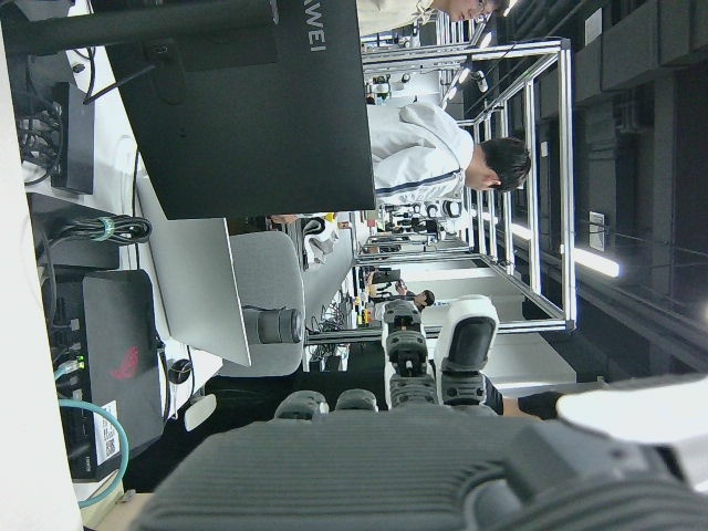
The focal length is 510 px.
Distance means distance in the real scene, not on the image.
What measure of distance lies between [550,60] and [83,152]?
1.953 m

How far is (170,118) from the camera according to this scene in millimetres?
685

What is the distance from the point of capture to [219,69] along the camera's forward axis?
2.048ft

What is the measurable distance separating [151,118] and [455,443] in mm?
714

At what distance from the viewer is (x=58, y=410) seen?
0.534 meters

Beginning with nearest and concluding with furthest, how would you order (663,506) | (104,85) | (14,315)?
1. (663,506)
2. (14,315)
3. (104,85)

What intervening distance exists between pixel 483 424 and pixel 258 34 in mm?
573

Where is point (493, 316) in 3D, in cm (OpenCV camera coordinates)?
(5.2, 1.8, 19.3)

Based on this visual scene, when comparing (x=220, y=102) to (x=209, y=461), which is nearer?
(x=209, y=461)

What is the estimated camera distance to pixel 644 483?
0.066m

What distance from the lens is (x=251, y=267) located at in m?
1.275

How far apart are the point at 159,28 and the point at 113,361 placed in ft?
1.409

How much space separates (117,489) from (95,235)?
34.8cm

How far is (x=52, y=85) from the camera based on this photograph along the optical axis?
65.7 cm

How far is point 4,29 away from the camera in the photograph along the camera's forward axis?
0.537m

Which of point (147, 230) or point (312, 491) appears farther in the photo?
point (147, 230)

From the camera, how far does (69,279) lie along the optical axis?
633 mm

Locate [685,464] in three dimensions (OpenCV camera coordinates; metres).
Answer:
(0.050, 0.030, 0.078)

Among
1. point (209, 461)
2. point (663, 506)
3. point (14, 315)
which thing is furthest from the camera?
point (14, 315)

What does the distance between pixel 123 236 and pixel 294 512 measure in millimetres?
694

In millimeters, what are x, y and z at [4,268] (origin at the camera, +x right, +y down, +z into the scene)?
(-347, -1, 506)

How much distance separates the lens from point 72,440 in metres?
0.617

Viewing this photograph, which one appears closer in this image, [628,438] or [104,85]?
[628,438]
